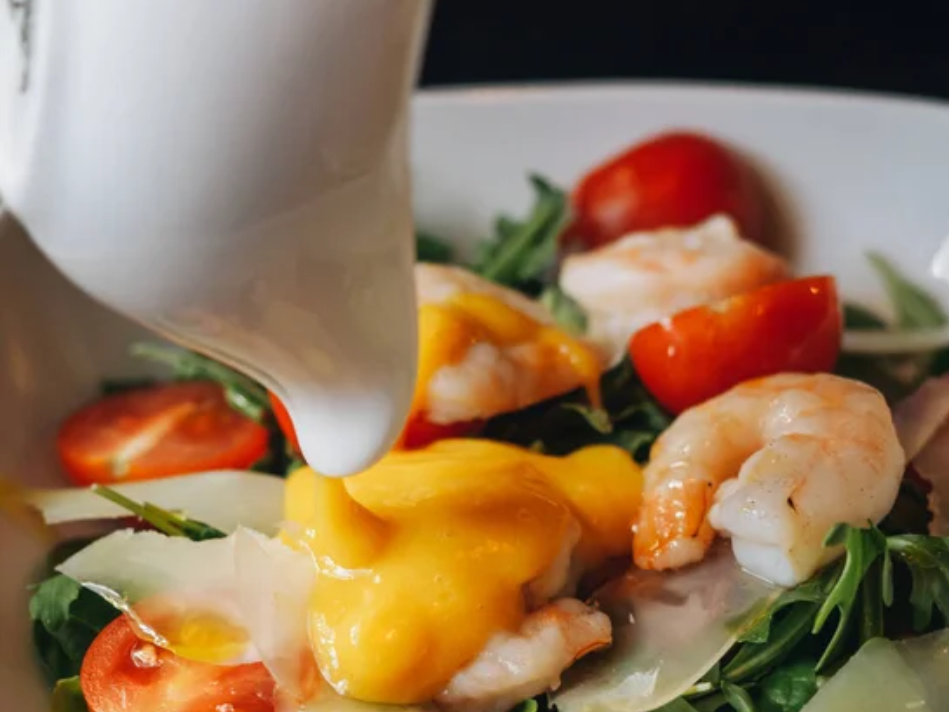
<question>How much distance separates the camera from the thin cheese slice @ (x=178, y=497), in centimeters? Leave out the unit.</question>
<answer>29.9</answer>
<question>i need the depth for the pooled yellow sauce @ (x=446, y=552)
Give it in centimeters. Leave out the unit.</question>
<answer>26.2</answer>
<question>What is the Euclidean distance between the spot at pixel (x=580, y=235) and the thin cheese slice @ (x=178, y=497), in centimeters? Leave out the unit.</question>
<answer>11.3</answer>
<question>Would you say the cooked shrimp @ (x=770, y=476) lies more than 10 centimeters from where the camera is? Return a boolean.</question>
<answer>True</answer>
